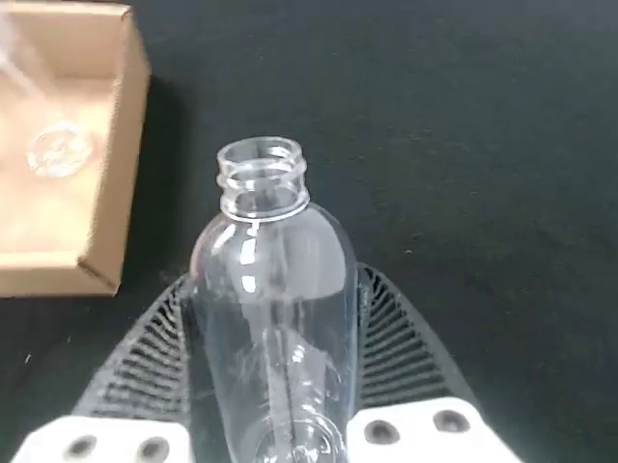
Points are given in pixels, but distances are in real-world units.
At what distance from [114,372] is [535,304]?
0.21m

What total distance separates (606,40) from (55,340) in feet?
1.31

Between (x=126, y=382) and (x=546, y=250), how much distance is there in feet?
0.75

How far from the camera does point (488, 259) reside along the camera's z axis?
24.3cm

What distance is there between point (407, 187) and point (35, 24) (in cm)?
23.7

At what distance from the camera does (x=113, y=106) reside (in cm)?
22.7

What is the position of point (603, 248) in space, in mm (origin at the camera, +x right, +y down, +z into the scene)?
(167, 12, 246)

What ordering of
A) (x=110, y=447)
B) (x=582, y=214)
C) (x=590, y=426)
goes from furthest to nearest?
(x=582, y=214) > (x=590, y=426) > (x=110, y=447)

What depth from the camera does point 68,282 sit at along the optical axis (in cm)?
21.4

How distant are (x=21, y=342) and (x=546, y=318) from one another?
27.4 centimetres

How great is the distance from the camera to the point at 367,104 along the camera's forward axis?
28.6 centimetres

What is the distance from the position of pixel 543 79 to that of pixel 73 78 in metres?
0.31

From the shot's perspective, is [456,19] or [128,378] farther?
[456,19]

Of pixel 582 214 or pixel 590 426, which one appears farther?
pixel 582 214

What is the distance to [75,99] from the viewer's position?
0.29 m

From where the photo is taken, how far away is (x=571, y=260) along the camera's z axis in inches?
9.56

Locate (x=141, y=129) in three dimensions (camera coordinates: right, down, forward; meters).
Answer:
(-0.101, -0.061, 0.273)

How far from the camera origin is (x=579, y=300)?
234mm

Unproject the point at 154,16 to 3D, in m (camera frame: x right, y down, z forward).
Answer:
(-0.108, -0.153, 0.319)

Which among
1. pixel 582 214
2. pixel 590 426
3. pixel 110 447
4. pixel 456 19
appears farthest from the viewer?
pixel 456 19

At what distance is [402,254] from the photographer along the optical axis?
0.805 feet

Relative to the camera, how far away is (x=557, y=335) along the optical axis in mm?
227
